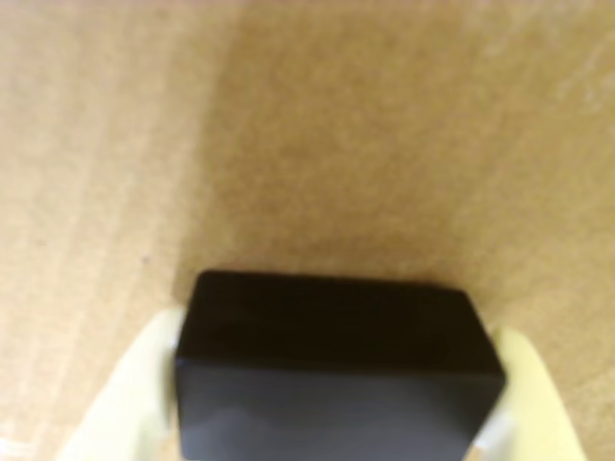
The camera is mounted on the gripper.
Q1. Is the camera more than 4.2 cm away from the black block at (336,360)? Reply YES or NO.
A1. YES

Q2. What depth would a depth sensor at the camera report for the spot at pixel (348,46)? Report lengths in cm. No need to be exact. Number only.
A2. 9

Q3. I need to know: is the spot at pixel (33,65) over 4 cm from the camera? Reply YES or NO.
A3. YES

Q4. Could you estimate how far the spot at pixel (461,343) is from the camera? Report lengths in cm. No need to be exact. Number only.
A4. 10

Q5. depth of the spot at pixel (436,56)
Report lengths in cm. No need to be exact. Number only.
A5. 9

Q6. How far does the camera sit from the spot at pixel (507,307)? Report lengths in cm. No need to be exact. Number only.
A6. 12

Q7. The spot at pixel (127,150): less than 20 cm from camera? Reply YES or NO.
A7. YES

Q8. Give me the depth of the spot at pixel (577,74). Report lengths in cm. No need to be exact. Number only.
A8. 10

